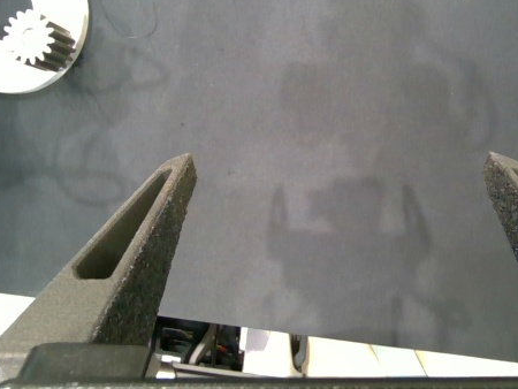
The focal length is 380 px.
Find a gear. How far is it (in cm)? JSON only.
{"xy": [39, 43], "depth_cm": 28.8}
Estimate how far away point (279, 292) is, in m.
0.315
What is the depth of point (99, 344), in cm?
6.6
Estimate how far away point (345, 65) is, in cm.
30.4
